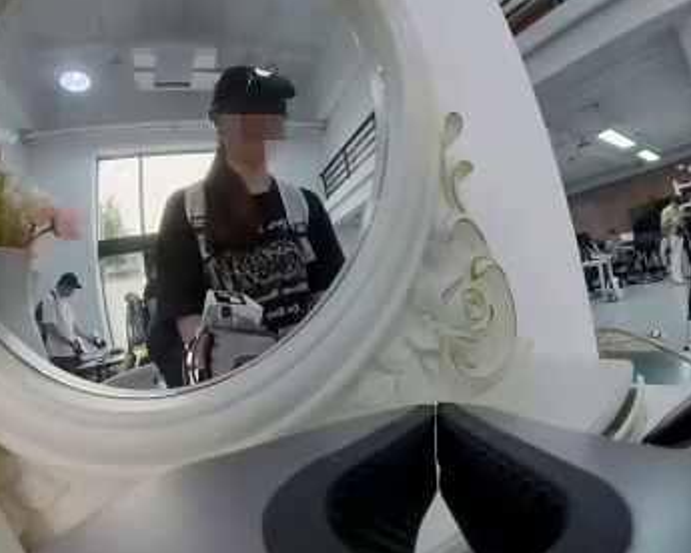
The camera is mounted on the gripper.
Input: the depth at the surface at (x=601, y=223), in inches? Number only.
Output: 140.8
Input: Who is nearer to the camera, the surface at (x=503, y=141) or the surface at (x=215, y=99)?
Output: surface at (x=215, y=99)
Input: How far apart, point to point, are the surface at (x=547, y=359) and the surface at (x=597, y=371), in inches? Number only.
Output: 3.2
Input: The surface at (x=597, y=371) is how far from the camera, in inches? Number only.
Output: 9.2
